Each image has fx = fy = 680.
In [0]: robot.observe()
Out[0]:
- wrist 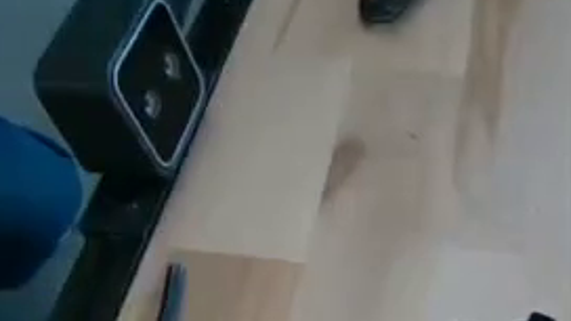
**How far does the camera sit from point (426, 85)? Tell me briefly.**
I'd say 26.8 cm.

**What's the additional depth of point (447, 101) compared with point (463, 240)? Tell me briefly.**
I'd say 4.1 cm.

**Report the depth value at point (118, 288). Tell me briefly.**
I'd estimate 22.9 cm.

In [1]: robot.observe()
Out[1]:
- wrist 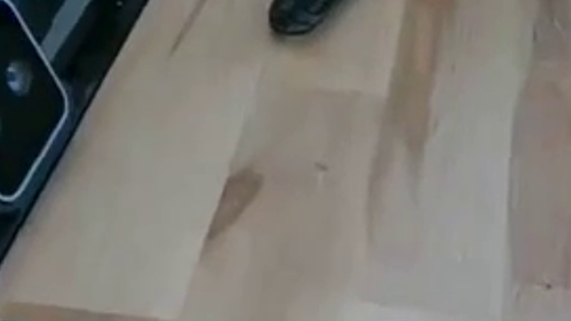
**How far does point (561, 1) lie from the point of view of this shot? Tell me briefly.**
About 26.5 cm from the camera.

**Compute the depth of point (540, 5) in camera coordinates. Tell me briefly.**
26.4 cm.

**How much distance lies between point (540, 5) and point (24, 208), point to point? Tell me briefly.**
Somewhere around 19.7 cm.

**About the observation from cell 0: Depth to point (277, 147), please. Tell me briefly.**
Looks like 25.8 cm.

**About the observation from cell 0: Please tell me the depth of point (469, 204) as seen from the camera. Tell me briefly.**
The camera is 22.8 cm from point (469, 204).

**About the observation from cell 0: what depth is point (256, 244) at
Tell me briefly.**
The depth is 23.2 cm.

